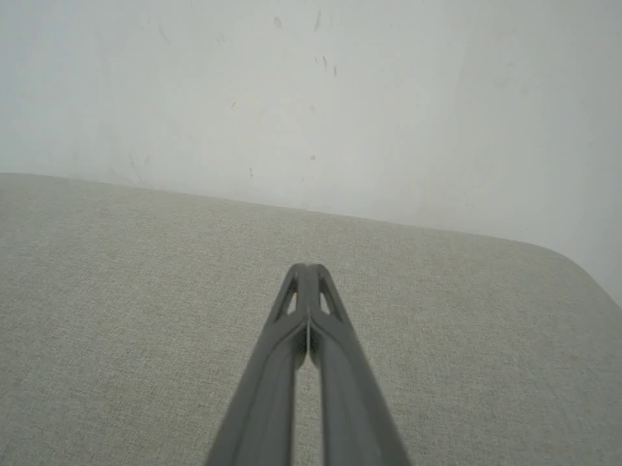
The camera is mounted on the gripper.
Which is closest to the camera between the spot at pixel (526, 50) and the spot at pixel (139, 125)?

spot at pixel (526, 50)

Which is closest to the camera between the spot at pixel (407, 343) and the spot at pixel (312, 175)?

spot at pixel (407, 343)

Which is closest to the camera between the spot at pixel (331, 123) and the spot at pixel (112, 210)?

spot at pixel (112, 210)

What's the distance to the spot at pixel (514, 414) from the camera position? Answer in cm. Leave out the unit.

23.2

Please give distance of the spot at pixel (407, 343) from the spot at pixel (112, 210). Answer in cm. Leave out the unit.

43.2

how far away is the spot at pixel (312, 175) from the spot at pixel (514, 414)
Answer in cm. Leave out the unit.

50.3

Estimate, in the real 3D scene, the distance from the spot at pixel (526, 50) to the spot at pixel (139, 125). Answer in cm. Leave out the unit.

69.1

